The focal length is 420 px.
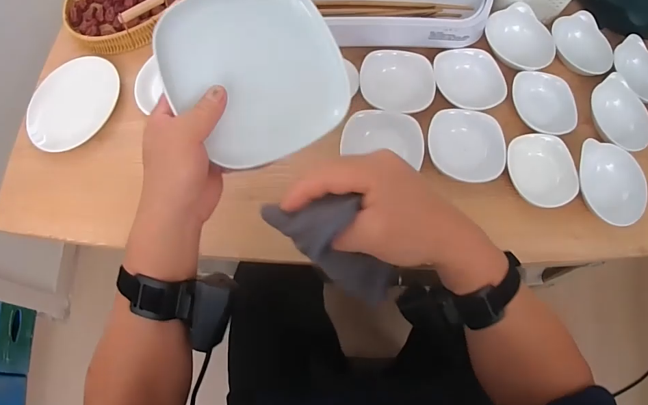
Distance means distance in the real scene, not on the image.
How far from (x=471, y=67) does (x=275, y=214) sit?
36.0 cm

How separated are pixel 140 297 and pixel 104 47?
0.474m

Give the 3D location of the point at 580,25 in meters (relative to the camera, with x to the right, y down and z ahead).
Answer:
(0.406, -0.260, 0.519)

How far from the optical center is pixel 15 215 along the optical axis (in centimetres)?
50.3

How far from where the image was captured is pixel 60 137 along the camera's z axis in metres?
0.517

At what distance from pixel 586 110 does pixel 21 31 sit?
1589 mm

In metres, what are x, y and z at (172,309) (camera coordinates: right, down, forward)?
(-0.127, 0.093, 0.333)

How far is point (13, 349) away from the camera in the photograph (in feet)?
3.407

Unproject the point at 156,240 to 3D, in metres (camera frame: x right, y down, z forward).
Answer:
(-0.136, 0.032, 0.322)

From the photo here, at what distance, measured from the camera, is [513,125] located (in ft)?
1.655

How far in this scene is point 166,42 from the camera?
330 mm

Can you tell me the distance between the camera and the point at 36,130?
0.518 m

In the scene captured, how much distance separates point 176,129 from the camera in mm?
322

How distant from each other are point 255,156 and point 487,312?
239mm

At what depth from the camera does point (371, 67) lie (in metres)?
0.534

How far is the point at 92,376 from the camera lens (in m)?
0.321
